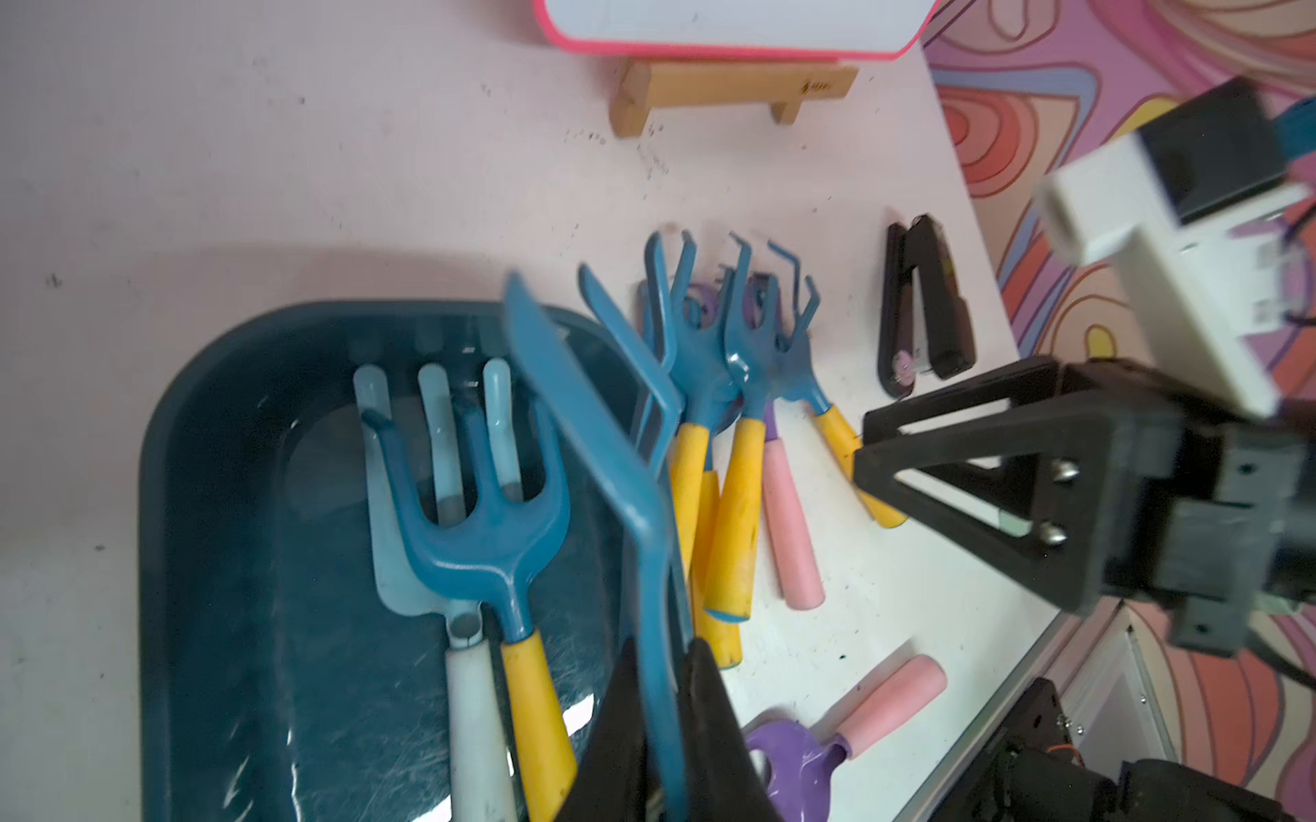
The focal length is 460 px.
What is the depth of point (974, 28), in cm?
53.5
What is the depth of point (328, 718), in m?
0.183
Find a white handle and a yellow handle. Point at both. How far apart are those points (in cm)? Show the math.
White handle: at (477, 743), depth ≈ 19.9 cm
Yellow handle: at (545, 755), depth ≈ 19.7 cm
Difference in the image plane ≈ 3.0 cm
Depth difference = 19.9 - 19.7 = 0.2 cm
Distance = √(difference in the image plane² + depth difference²) = √(3.0² + 0.2²) = 3.0 cm
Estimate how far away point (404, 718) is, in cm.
19.5
